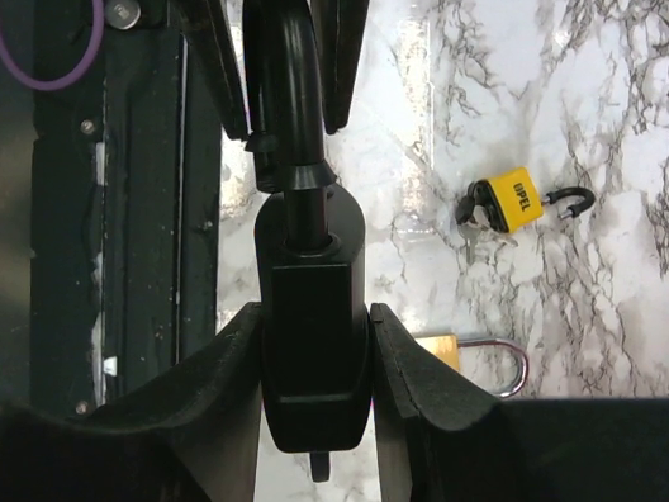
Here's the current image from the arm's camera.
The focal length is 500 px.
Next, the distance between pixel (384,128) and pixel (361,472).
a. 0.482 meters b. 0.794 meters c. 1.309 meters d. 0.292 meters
d
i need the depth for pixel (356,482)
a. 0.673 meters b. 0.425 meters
b
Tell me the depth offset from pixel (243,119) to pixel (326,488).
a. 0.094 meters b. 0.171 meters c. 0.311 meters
c
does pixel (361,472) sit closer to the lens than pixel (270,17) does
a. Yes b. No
b
